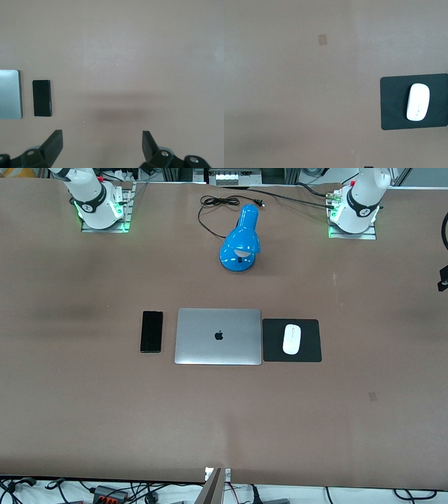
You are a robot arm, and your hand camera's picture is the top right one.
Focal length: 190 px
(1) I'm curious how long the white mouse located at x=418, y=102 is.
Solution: 11.2 centimetres
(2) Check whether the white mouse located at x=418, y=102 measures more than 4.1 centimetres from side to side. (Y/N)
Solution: Y
